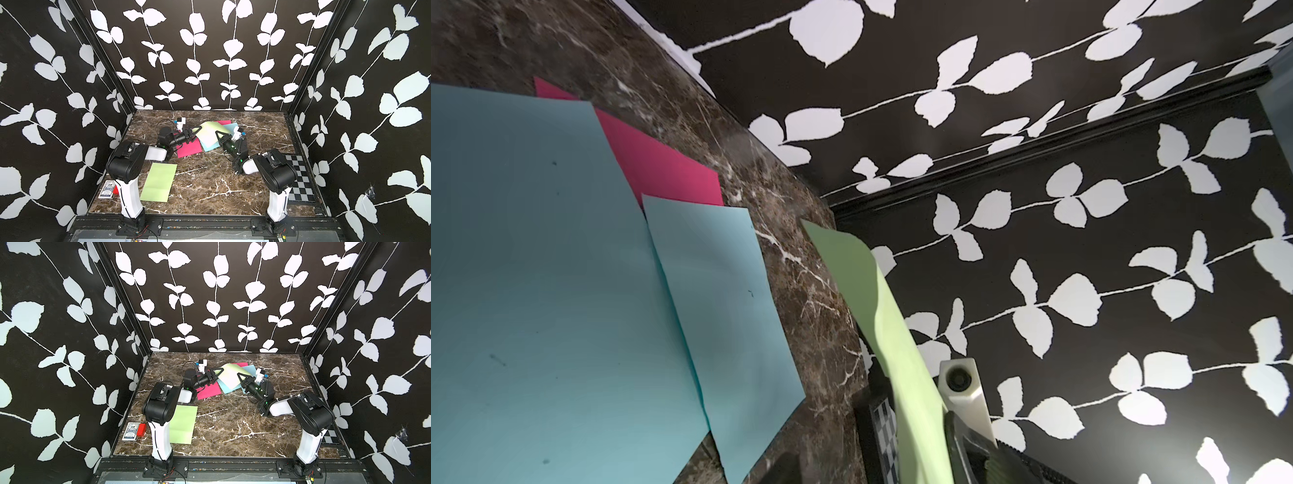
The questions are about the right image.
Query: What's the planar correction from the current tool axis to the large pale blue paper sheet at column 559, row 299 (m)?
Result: To face the large pale blue paper sheet at column 559, row 299 head-on, the hand should translate 0.165 m left and 0.006 m up.
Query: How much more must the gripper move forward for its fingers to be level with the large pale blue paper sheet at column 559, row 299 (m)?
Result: In the gripper's forward direction, the gap from the tips to the large pale blue paper sheet at column 559, row 299 measures 0.079 m.
